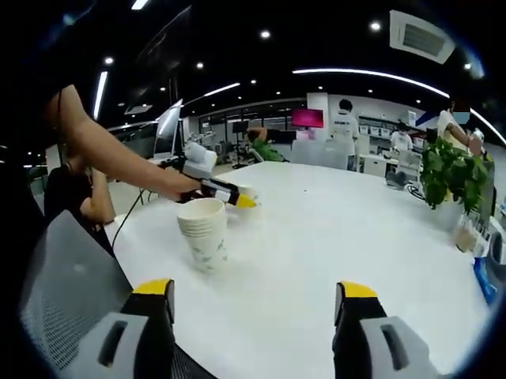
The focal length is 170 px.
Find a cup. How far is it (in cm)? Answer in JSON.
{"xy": [209, 258], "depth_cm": 23.7}
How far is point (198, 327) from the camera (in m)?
0.159
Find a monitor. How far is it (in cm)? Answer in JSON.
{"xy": [303, 118], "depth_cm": 264.8}
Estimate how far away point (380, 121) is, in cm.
326.6
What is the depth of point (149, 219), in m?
0.445
